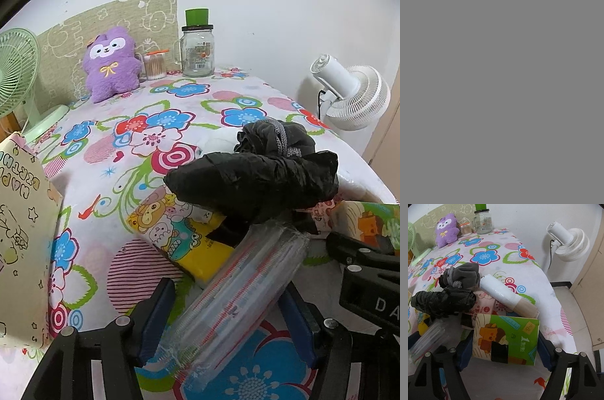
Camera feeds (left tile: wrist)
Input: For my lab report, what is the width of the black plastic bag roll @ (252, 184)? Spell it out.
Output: four centimetres
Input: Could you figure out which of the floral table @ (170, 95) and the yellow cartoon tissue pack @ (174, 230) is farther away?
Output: the floral table
